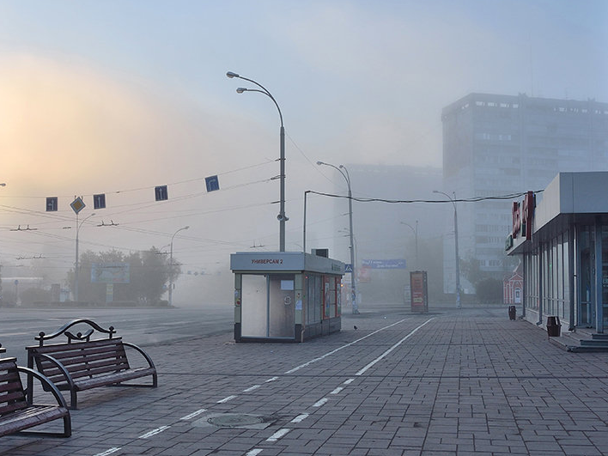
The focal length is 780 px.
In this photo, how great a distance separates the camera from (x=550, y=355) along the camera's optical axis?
18976mm

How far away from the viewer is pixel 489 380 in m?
13.7

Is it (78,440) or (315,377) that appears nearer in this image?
(78,440)

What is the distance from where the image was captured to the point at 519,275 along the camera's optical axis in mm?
59134

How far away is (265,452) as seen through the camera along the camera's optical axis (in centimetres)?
747

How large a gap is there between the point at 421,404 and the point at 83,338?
5.15 meters

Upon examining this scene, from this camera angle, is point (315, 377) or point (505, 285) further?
point (505, 285)

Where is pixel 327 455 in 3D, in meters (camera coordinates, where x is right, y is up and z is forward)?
(0.22, -2.12, 7.36)

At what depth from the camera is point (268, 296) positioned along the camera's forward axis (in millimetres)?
24095

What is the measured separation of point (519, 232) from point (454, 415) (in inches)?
1032

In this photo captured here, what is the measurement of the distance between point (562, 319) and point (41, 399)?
2067 cm

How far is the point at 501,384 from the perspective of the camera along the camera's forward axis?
13.1 m

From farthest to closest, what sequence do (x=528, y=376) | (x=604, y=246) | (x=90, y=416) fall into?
1. (x=604, y=246)
2. (x=528, y=376)
3. (x=90, y=416)

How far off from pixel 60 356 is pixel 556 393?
7.25 metres

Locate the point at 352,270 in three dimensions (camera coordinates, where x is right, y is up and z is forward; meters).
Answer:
(3.31, -2.94, 53.97)

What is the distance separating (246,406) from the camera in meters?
10.4

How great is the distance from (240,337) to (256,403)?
43.6 ft

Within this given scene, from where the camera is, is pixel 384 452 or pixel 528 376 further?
pixel 528 376

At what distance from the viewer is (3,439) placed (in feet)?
26.4

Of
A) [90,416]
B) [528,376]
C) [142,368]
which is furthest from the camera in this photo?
[528,376]

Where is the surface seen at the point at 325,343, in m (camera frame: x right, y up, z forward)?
(0.61, -3.42, 23.20)

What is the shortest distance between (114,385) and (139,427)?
2.77 metres

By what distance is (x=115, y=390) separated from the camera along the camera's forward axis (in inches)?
468
